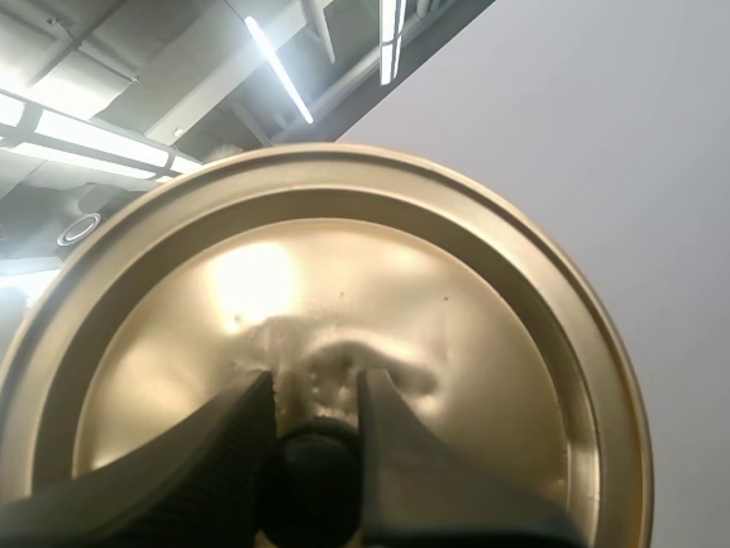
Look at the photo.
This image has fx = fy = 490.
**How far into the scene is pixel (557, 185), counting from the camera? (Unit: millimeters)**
461 millimeters

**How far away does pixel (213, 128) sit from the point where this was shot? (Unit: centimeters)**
377.0 centimeters

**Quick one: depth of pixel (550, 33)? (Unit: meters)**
0.448 meters

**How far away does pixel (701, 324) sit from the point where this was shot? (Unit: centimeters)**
46.8 centimeters

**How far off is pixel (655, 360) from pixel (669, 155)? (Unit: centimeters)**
19.8 centimeters

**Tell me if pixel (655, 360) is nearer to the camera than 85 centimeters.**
yes

